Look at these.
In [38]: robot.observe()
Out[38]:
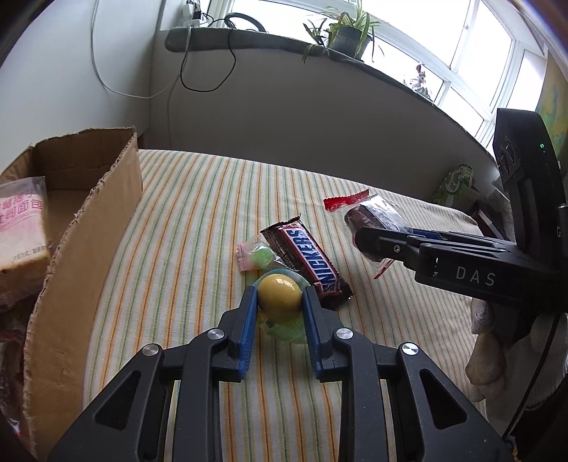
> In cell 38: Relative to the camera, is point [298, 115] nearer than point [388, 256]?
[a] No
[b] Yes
a
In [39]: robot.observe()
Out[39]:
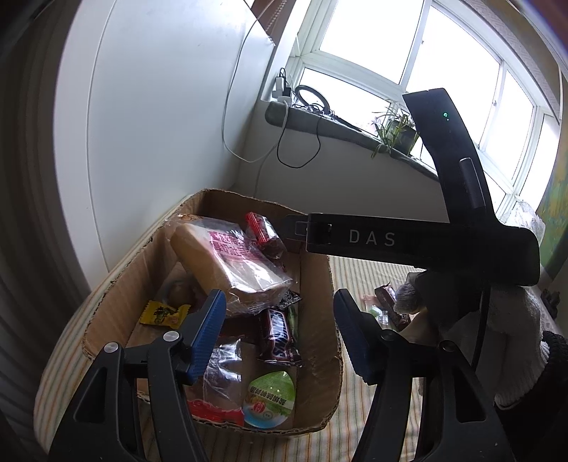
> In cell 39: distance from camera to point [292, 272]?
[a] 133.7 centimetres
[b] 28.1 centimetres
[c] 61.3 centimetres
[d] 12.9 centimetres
b
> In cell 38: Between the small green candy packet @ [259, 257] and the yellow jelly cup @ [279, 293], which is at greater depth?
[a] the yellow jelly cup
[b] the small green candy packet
b
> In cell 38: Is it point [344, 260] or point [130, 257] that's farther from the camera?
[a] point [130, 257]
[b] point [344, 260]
b
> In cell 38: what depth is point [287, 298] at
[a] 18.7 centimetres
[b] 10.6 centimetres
b
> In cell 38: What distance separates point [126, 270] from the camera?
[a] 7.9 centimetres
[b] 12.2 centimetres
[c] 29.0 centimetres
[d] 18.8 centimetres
b
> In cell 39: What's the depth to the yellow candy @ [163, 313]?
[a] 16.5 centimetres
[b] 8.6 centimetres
a
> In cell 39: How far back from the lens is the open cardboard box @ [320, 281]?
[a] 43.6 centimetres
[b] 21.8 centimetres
b
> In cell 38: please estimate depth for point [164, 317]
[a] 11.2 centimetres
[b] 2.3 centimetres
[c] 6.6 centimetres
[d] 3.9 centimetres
a
